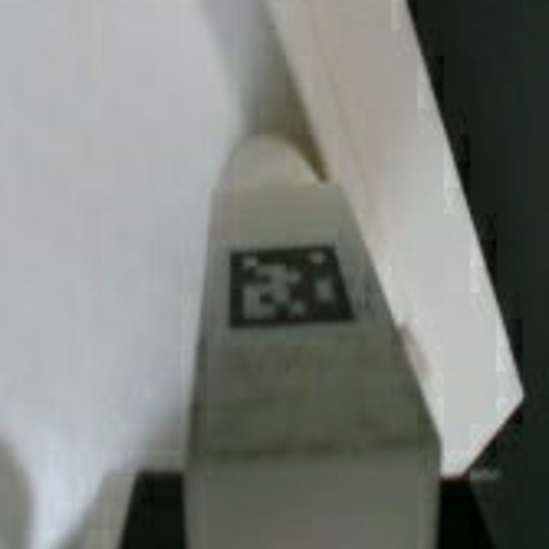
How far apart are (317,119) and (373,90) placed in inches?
0.56

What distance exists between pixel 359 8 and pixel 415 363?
0.06m

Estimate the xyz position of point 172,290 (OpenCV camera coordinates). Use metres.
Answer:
(-0.031, 0.003, 0.158)

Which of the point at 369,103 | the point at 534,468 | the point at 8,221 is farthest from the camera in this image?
the point at 534,468

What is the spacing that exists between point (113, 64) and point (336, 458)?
0.11 meters

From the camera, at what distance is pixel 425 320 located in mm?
139

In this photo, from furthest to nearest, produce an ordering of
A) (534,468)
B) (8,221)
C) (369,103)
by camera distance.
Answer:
(534,468) → (8,221) → (369,103)

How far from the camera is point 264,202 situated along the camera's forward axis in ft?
0.34

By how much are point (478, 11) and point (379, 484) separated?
0.400 ft

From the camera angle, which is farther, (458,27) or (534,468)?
(534,468)

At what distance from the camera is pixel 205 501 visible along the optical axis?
6.1cm

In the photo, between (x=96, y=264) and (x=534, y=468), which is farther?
(x=534, y=468)

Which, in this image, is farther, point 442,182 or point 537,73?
point 537,73

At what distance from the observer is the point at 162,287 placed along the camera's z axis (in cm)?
15.7

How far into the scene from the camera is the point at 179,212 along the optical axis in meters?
0.15

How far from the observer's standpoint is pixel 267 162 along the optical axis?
0.15 metres

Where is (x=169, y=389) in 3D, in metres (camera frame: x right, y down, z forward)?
(-0.033, 0.020, 0.163)

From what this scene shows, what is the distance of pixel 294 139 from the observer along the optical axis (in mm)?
155

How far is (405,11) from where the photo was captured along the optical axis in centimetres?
12.5

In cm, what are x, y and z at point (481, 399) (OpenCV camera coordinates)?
(5.7, 1.9, 14.5)

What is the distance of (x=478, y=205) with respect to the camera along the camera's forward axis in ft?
0.55

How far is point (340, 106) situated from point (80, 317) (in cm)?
8.5
